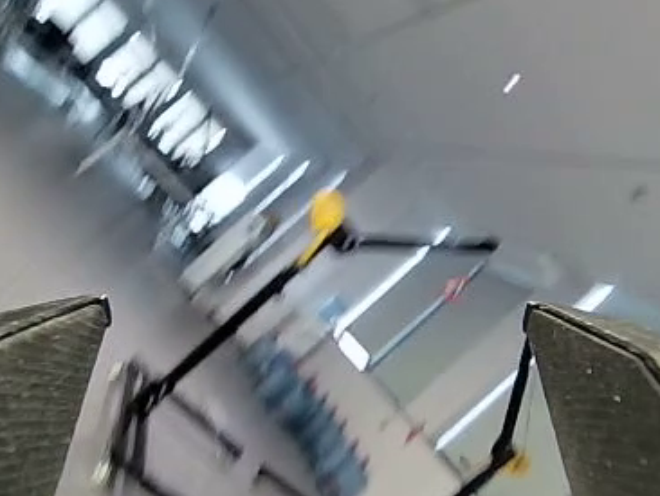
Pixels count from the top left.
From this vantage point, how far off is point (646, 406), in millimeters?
Estimated at 66 millimeters.
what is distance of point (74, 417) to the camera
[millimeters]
Looks like 91 millimeters.
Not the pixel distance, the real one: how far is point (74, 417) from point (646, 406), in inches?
Around 3 inches.
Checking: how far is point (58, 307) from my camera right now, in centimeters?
It's roughly 9 centimeters from the lens.
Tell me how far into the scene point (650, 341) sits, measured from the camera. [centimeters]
I'd estimate 7 centimeters.
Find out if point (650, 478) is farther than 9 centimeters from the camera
no
